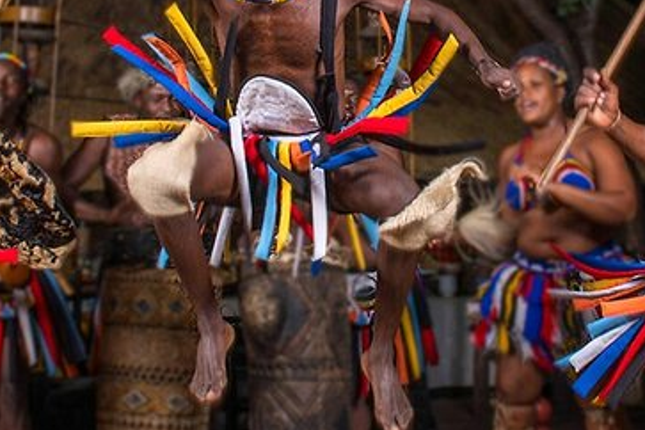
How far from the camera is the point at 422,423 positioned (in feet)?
31.1

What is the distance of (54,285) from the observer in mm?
7352

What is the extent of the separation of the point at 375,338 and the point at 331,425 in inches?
121

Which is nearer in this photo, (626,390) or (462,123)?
(626,390)

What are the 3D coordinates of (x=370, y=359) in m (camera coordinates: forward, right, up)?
(4.30, 0.13, -0.38)

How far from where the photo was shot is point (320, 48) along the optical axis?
410 cm

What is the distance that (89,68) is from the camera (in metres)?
10.7

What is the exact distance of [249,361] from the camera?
7.42m

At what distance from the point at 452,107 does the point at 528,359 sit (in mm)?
4369

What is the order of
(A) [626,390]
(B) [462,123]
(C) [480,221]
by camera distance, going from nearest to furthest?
(A) [626,390] → (C) [480,221] → (B) [462,123]

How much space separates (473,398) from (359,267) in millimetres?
5052

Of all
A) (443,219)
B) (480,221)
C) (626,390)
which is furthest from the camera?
(480,221)

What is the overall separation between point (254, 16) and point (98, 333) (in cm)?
354

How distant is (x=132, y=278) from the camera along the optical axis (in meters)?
7.19

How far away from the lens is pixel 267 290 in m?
7.28

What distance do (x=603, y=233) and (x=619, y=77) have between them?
2.99 meters

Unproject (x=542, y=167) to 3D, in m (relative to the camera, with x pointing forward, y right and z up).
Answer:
(6.91, 0.93, 0.20)

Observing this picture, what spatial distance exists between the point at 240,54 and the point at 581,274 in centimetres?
196

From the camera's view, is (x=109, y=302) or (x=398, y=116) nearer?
(x=398, y=116)

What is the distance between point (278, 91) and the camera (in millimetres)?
4081

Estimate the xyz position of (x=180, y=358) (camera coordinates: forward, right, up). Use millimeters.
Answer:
(7227, -616, -621)

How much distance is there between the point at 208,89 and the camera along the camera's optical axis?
420 centimetres

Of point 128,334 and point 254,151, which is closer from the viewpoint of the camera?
point 254,151
